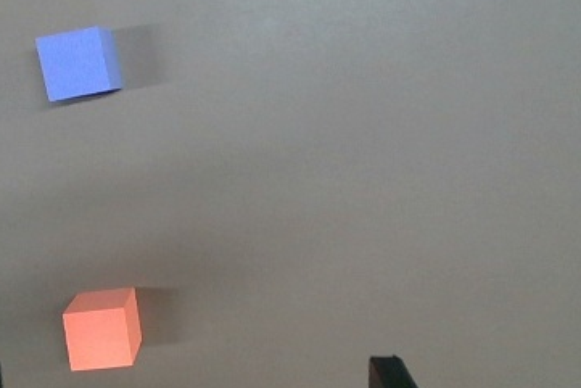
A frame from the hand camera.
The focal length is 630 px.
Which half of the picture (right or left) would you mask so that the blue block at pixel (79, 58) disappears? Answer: left
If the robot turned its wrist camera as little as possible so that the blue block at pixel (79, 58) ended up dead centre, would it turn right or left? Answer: left
